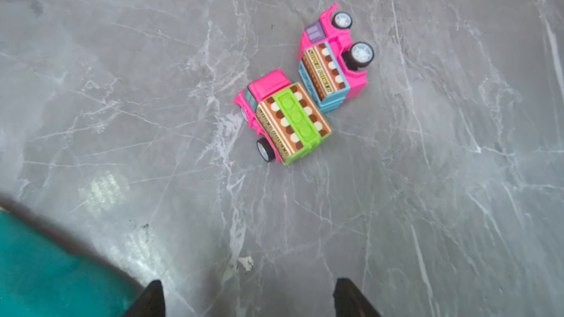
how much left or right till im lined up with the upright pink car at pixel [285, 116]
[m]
0.018 right
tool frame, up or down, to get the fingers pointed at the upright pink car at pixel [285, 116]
up
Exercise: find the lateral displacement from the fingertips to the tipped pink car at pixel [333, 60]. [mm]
47 right
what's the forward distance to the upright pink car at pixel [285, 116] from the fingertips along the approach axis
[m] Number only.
0.055
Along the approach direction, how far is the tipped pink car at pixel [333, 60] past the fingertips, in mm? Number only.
86
